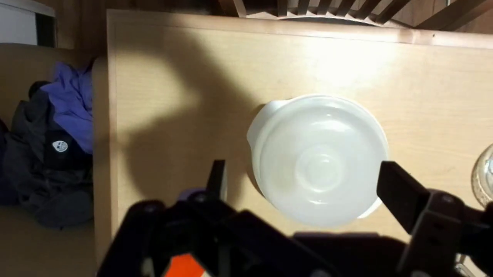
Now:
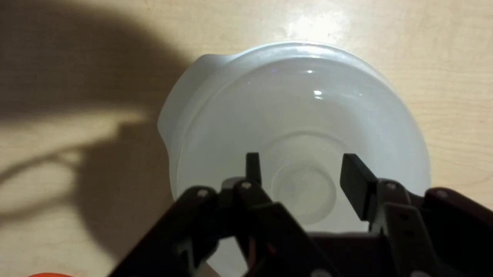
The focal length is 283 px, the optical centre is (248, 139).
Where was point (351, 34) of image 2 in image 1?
[357, 79]
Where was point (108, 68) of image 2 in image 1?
[211, 99]
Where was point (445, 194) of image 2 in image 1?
on the gripper
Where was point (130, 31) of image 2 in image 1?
[225, 78]
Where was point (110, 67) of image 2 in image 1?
[212, 99]
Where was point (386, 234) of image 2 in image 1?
on the gripper
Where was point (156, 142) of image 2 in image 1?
[236, 142]
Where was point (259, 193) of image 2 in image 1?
on the gripper
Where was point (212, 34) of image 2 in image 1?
[272, 79]
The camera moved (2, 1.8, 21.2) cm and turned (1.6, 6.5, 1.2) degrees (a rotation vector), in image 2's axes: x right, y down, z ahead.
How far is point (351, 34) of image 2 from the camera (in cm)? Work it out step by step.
Same point in image 1: (357, 79)
Lens distortion: small
Corrected for the turn = (357, 79) rotated by (-1.6, -6.5, -1.2) degrees = (320, 87)
Shift in y = 87 - 34 = 53 px
Pixels from centre = 87 - 139 = -52 px
Depth = (focal length · move down - pixels from centre · move ahead) / shift = (283 · 1.8 - (-52) · 21.2) / 53 = (509.4 - (-1102.4)) / 53 = 1611.8 / 53 = 30.4 cm
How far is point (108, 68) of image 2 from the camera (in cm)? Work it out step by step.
Same point in image 1: (211, 99)
Lens distortion: small
Corrected for the turn = (211, 99) rotated by (-1.6, -6.5, -1.2) degrees = (177, 107)
Shift in x = 177 - 108 = 69 px
Pixels from centre = 177 - 248 = -71 px
Depth = (focal length · move right - pixels from centre · move ahead) / shift = (283 · 2 - (-71) · 21.2) / 69 = (566 - (-1505.2)) / 69 = 2071.2 / 69 = 30.0 cm
